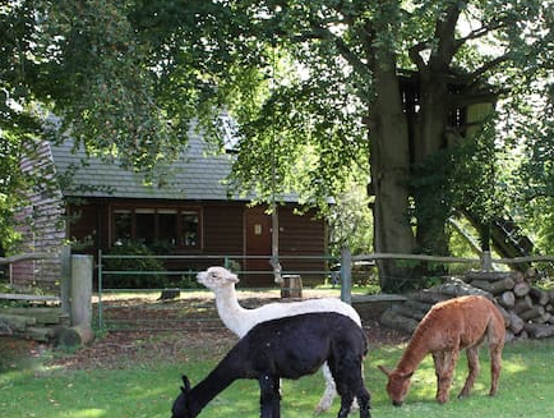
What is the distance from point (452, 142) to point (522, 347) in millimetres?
6303

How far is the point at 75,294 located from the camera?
11.3 metres

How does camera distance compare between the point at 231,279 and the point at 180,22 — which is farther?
the point at 180,22

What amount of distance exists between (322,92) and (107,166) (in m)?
10.2

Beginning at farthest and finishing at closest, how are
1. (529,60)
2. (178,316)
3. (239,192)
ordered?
1. (239,192)
2. (178,316)
3. (529,60)

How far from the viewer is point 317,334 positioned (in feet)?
21.8

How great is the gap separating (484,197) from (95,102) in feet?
30.8

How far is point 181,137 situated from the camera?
575 inches

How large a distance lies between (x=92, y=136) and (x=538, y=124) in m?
7.63

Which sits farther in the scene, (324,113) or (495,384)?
(324,113)

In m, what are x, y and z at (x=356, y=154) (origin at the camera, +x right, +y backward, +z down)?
(2.14, -19.16, -1.47)

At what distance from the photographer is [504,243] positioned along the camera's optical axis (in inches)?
746

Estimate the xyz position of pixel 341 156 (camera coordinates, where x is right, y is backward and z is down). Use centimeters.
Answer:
(173, -1914, -140)

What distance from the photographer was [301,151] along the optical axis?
2054cm

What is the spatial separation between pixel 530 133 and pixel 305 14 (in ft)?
14.5

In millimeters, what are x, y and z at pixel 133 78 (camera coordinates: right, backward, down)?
(-2042, -10075, -1846)

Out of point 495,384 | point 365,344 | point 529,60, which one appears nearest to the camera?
point 365,344

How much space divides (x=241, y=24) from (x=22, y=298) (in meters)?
5.94

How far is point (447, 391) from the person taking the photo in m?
7.95

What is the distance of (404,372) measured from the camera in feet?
25.5

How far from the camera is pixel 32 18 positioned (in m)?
11.9

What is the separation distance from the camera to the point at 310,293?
68.2 ft

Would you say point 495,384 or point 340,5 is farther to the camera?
point 340,5
